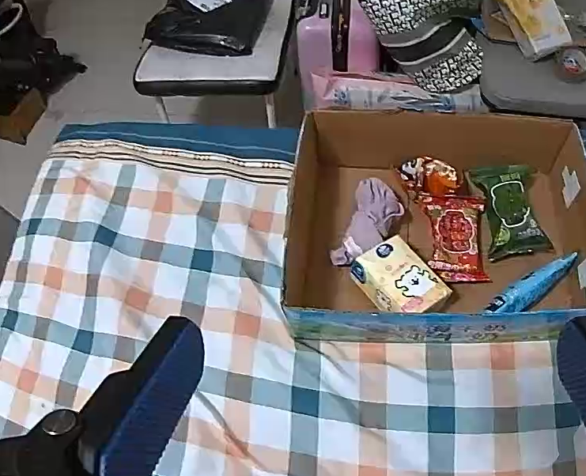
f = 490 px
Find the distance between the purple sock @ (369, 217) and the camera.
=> 54.4 centimetres
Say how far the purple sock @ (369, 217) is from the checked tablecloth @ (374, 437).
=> 24.3 centimetres
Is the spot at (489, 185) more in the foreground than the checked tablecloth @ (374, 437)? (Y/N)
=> N
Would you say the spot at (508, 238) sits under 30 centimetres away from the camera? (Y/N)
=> N
